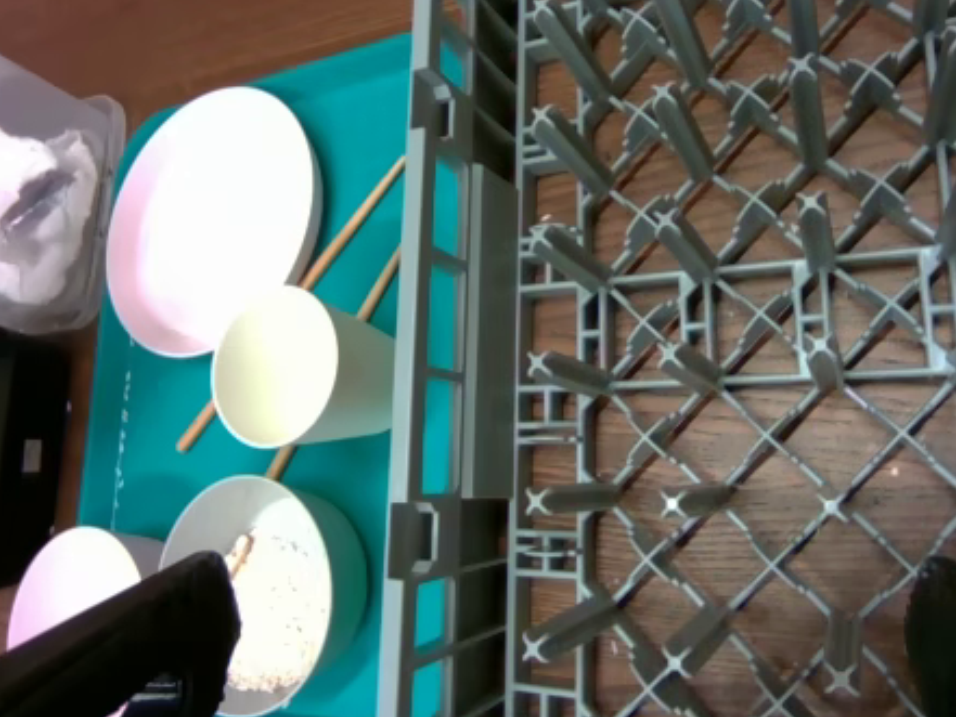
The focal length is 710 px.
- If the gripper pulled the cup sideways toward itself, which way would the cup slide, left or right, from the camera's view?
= right
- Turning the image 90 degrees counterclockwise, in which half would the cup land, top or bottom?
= bottom
